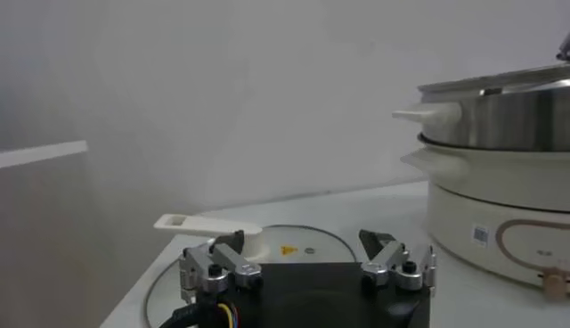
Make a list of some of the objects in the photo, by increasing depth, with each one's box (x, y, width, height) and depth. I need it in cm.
- stainless steel steamer pot: [393, 63, 177, 89], 25.9 cm
- white electric cooker: [394, 63, 176, 236], 28.3 cm

